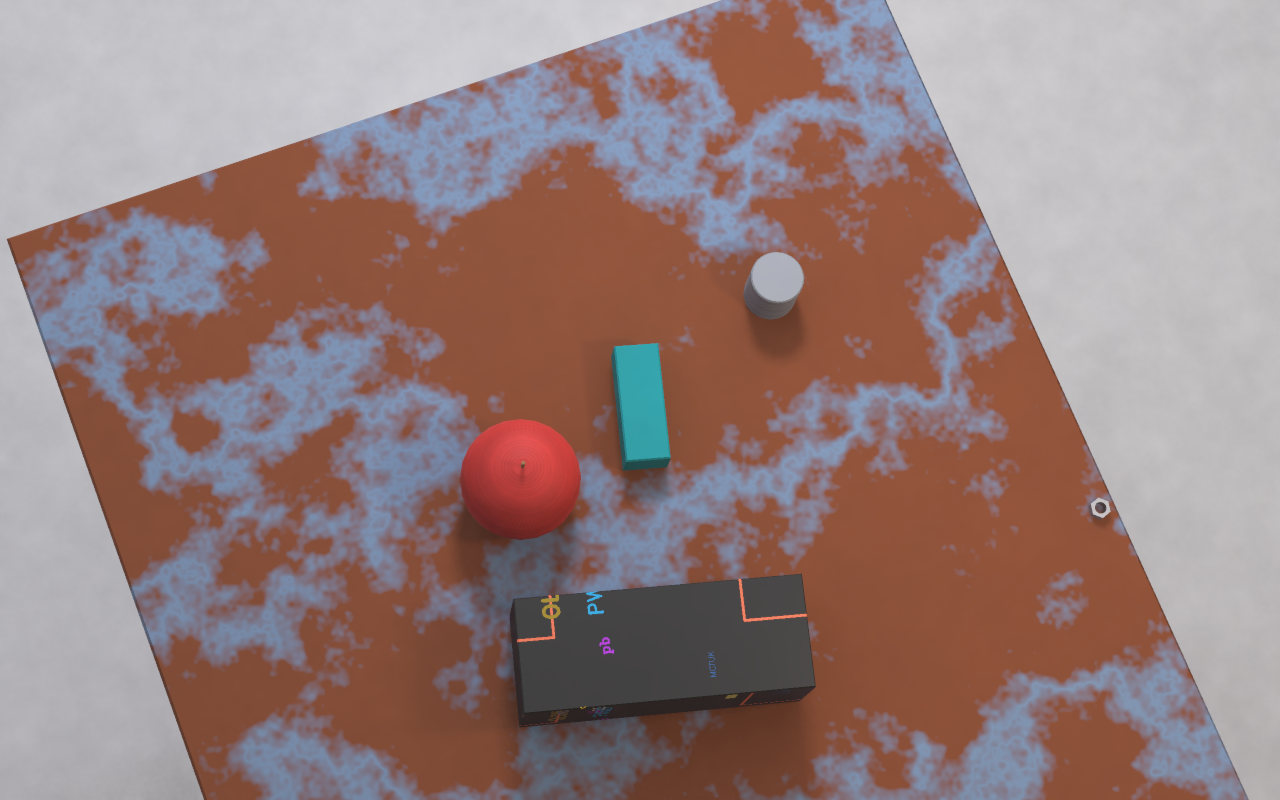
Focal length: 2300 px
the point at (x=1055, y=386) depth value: 1.6 m
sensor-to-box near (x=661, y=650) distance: 1.5 m
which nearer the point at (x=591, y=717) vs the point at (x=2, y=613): the point at (x=591, y=717)
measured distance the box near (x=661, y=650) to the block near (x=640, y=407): 0.2 m
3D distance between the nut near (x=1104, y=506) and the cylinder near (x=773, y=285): 0.3 m
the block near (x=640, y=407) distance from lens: 1.6 m
